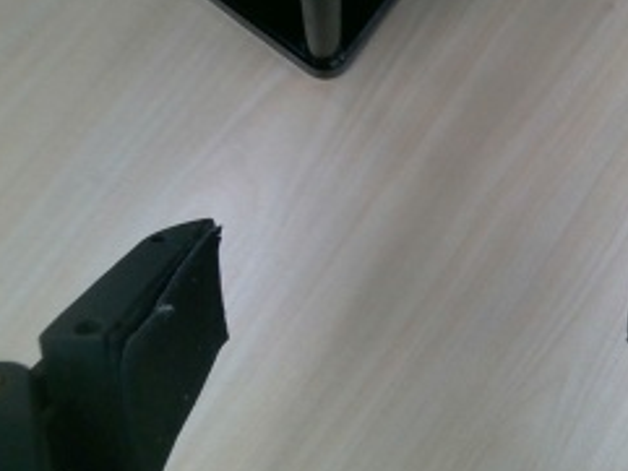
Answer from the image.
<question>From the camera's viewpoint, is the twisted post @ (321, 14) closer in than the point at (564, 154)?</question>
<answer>Yes</answer>
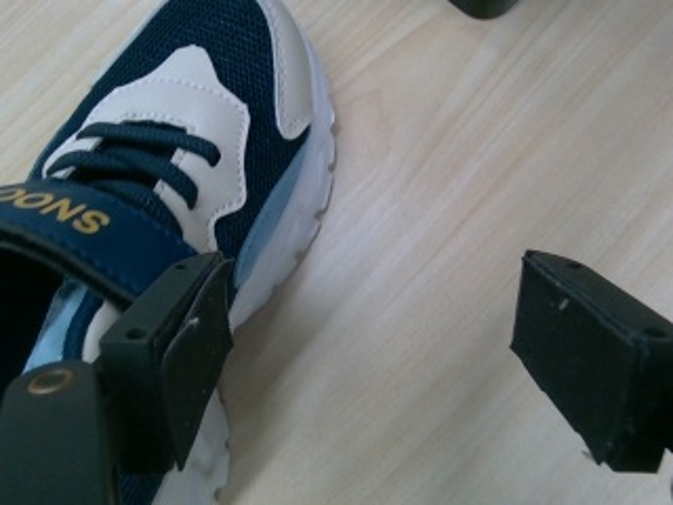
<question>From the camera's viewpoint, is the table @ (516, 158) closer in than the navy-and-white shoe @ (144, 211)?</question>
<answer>No</answer>
